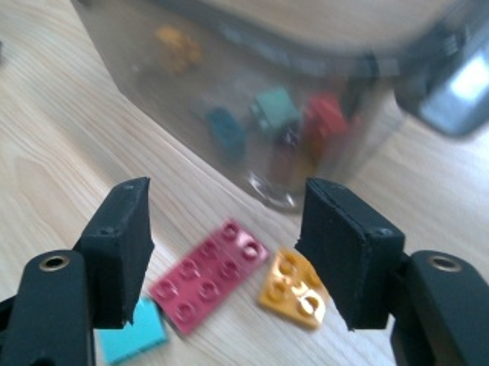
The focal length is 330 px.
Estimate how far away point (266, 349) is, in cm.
16.6
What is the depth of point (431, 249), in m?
0.182
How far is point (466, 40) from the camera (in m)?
0.089
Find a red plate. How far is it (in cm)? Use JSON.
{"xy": [208, 276], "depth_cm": 17.8}
